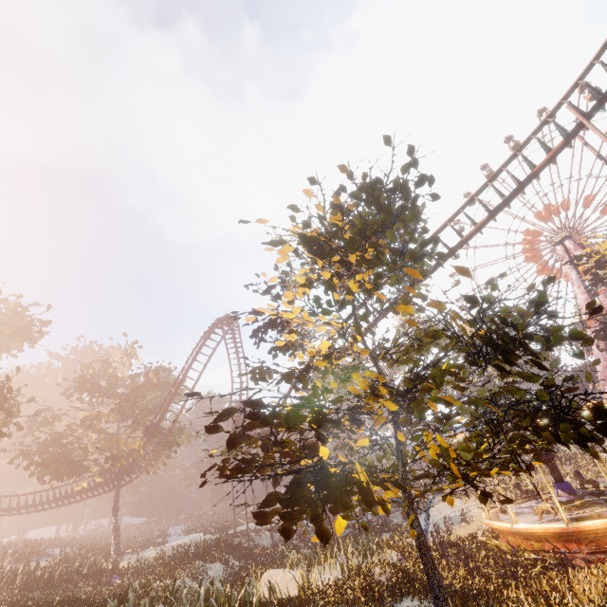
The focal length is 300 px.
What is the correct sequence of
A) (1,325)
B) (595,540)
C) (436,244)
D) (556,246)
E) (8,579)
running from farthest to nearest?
(556,246) → (8,579) → (1,325) → (595,540) → (436,244)

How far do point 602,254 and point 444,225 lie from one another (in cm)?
2325

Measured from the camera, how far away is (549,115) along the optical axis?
14.5 metres

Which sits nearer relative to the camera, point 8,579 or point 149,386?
point 8,579

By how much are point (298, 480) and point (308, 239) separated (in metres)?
2.92

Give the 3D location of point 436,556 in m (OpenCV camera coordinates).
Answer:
(6.93, 13.15, 15.79)

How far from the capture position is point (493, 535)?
16828mm

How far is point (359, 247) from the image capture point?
5.05 m

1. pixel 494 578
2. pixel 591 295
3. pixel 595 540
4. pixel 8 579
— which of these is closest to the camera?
pixel 595 540

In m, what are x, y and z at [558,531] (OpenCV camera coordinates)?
(9.54, 8.55, 11.38)

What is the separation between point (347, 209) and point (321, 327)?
2.03 meters

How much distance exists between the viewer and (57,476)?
2688 cm

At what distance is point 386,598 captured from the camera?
1035 cm

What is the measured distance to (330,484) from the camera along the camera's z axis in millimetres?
2570

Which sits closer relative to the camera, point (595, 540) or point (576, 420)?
point (576, 420)

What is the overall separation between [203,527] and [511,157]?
193 feet

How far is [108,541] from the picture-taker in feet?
158

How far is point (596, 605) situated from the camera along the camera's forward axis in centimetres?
620

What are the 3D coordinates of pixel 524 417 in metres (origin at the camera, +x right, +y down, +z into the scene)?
(2.50, 1.30, 3.44)

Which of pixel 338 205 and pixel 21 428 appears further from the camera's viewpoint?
pixel 21 428

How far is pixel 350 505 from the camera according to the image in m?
2.43

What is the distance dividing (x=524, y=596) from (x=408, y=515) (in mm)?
5562

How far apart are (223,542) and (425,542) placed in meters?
28.3
